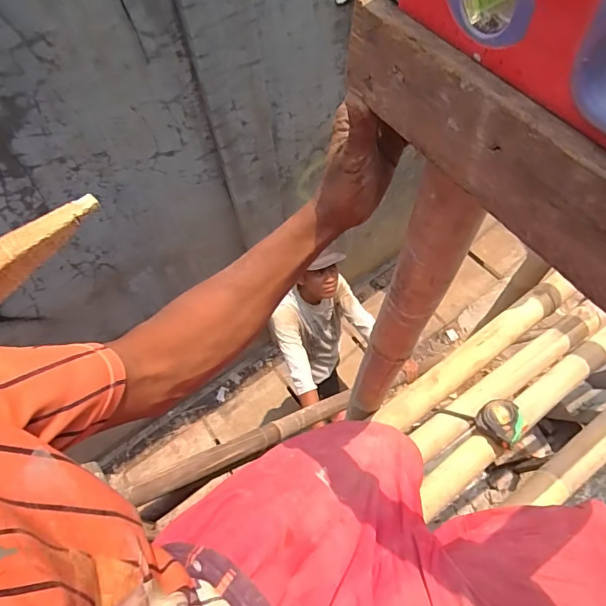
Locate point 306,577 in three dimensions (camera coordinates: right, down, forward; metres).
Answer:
(0.003, 0.279, 0.457)

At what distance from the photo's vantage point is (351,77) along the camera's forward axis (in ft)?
0.98

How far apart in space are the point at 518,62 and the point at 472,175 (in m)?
0.06

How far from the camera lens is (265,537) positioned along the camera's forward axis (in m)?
0.46

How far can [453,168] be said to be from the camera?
0.26 metres

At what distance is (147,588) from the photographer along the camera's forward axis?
1.098 feet

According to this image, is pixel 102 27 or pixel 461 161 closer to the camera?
pixel 461 161

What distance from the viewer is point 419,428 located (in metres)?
0.82

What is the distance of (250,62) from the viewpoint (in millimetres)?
1549

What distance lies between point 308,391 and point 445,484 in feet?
3.56

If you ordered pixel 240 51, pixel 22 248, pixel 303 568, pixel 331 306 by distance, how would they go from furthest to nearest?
pixel 331 306, pixel 240 51, pixel 303 568, pixel 22 248

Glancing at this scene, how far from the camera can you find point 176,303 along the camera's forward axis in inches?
16.05

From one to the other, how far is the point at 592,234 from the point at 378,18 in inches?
6.36

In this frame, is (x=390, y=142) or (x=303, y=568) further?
(x=303, y=568)

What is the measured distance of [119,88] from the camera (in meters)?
1.33

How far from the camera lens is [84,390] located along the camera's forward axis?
0.33 metres

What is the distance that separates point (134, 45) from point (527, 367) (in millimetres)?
1316

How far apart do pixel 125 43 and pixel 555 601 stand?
1.50 m

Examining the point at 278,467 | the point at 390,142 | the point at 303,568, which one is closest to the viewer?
the point at 390,142

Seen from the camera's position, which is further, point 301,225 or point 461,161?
point 301,225

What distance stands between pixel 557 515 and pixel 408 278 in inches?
10.74

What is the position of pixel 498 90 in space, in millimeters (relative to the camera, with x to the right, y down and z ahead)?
(92, -100, 211)

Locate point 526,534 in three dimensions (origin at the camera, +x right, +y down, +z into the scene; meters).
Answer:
(0.211, 0.219, 0.424)
